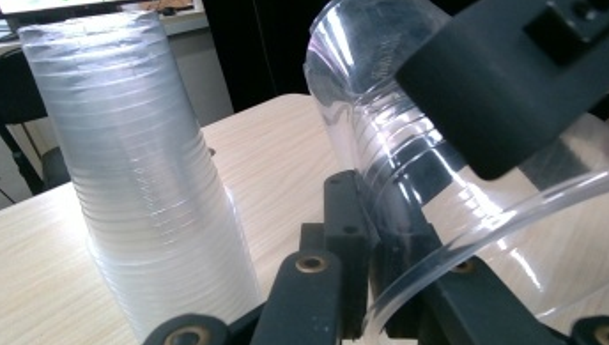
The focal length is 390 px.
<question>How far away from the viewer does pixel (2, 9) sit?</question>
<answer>Around 46.2 inches.</answer>
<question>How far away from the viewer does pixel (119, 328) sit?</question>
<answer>Around 10.2 inches.</answer>
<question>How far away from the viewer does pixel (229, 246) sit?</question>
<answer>Around 7.6 inches.</answer>
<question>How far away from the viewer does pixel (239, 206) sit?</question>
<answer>Around 14.7 inches.</answer>
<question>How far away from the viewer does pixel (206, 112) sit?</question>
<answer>Around 79.1 inches.</answer>
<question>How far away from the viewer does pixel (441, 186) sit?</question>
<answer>Around 2.9 inches.</answer>
